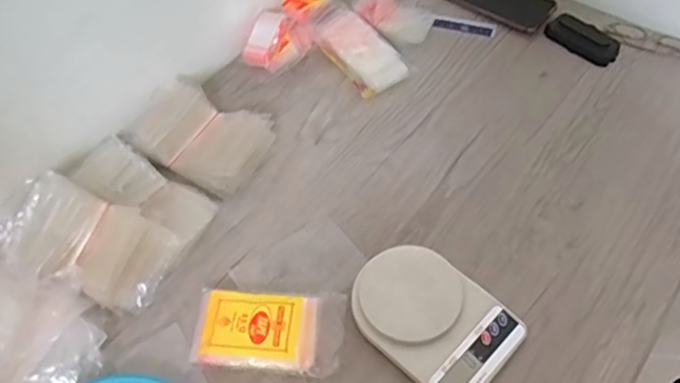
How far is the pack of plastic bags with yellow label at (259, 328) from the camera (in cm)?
69.6
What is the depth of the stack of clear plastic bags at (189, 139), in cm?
82.3
